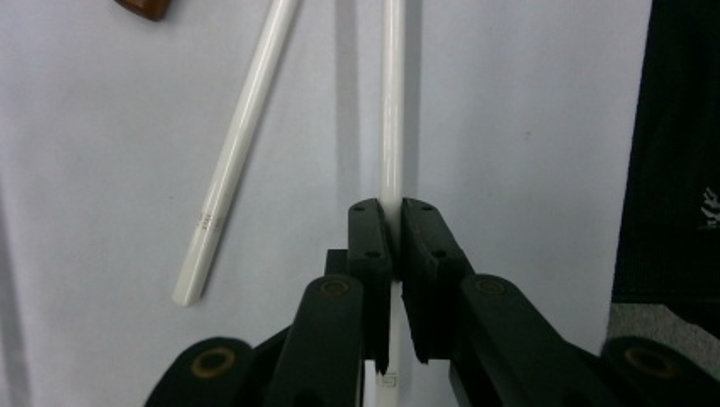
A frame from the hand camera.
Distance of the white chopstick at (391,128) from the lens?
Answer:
About 9.1 centimetres from the camera.
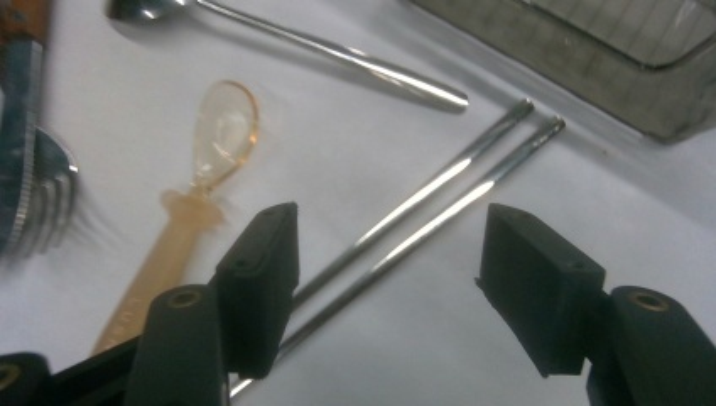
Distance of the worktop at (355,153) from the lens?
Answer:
About 16.3 centimetres from the camera.
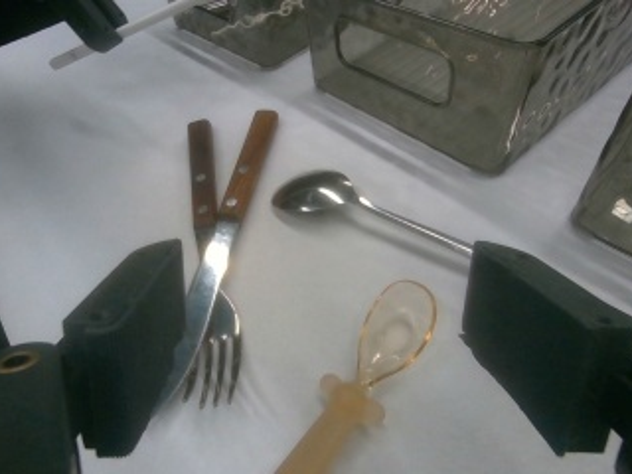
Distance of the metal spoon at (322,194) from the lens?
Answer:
About 23.5 centimetres from the camera.
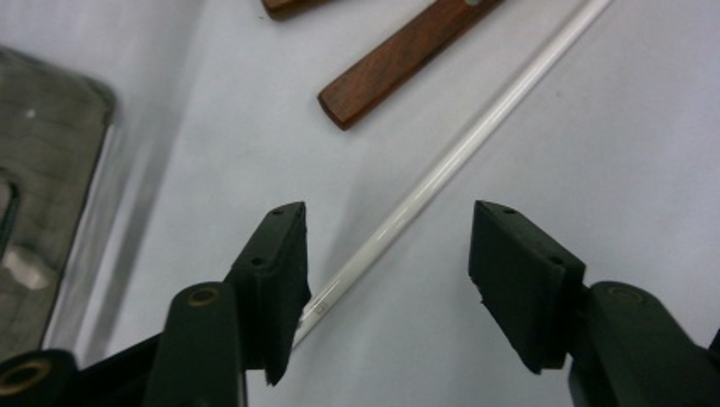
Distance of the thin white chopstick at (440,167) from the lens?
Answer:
About 13.6 centimetres from the camera.
